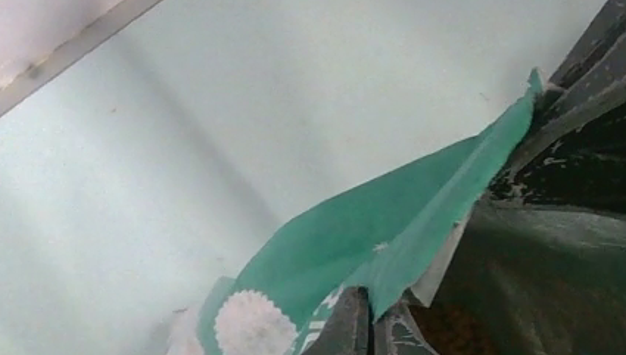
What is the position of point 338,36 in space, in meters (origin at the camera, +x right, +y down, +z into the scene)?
(0.022, -0.116, 0.534)

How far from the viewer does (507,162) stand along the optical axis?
15.7cm

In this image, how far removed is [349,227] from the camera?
211 millimetres

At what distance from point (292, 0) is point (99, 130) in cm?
19.1

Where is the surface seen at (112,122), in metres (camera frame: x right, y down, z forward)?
(-0.161, -0.043, 0.539)

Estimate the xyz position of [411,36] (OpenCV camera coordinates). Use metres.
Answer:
(0.083, -0.116, 0.526)

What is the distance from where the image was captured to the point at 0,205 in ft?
1.750

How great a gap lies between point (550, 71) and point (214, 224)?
0.296 metres

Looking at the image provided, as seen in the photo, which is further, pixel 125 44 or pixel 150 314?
pixel 125 44

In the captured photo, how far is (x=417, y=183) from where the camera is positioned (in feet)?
0.614

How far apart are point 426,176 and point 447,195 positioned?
3.6 centimetres

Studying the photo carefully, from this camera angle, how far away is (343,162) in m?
0.506

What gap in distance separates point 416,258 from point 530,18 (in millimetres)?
437

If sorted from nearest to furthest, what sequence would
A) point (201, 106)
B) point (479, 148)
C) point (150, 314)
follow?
point (479, 148) → point (150, 314) → point (201, 106)

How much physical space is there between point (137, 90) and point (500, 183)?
43.2cm

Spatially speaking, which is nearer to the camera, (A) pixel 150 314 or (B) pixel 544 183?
(B) pixel 544 183

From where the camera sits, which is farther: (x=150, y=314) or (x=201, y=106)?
(x=201, y=106)

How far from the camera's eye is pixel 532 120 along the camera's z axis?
0.500ft

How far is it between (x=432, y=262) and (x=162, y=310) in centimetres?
39.2

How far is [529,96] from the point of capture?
0.156 m

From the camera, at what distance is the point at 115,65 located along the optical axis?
1.815 feet

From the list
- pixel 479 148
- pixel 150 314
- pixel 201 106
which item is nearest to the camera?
pixel 479 148

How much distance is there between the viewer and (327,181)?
1.653 ft
